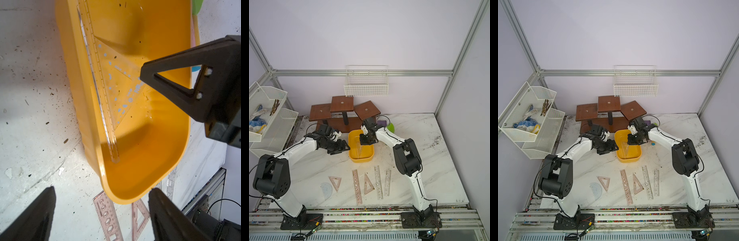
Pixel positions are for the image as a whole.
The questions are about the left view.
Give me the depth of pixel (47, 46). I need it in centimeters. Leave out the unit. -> 13.5
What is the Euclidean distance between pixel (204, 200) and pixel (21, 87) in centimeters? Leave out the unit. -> 65.3
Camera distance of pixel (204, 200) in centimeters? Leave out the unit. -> 53.9
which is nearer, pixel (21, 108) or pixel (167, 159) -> pixel (21, 108)
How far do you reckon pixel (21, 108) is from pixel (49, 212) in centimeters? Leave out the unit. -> 9.8
